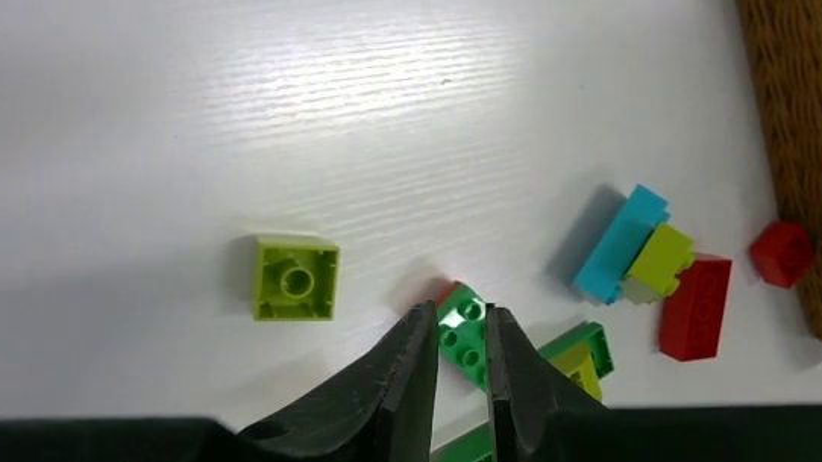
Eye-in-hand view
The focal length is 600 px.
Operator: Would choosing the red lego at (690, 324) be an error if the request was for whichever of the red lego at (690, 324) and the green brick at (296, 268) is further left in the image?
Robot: yes
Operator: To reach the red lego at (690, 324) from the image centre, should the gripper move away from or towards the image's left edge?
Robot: away from
